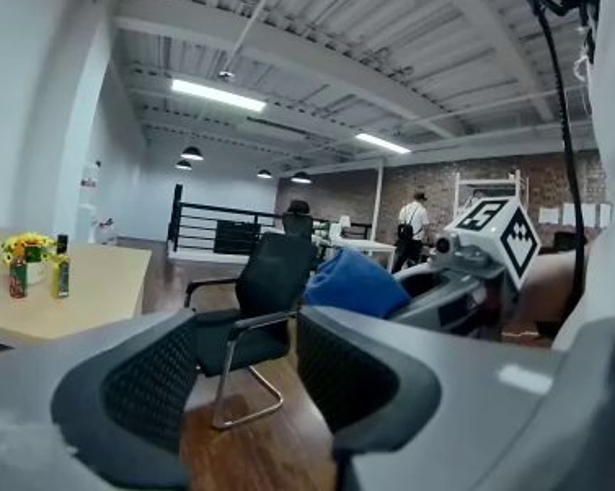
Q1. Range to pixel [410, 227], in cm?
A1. ~377.2 cm

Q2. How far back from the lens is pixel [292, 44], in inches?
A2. ~77.4 in

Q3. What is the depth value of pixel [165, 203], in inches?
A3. ~170.2 in

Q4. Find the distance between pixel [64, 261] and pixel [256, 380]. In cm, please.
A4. ~145.8 cm

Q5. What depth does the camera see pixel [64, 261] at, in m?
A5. ~0.525 m

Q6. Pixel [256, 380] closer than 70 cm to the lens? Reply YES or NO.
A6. NO

